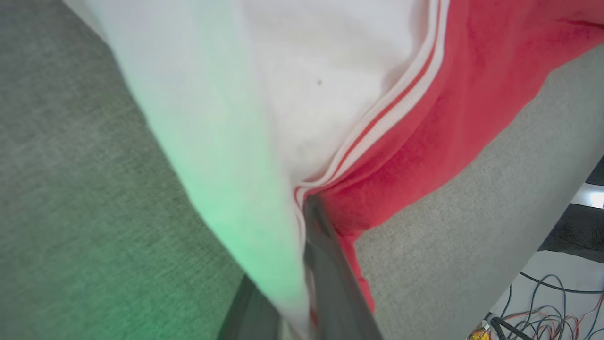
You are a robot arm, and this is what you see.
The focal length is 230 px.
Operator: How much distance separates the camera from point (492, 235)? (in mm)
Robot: Point (492, 235) sits 131 mm from the camera.
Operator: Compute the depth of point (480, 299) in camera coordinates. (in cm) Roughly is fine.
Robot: Measured from the camera, point (480, 299) is 14 cm away.
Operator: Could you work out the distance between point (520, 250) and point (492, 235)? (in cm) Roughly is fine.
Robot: Straight-line distance, point (520, 250) to point (492, 235): 4 cm.
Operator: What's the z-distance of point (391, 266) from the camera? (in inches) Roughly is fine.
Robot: The distance from the camera to point (391, 266) is 4 in.
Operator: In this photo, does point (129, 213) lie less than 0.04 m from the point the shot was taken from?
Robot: No
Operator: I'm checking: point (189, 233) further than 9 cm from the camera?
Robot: No
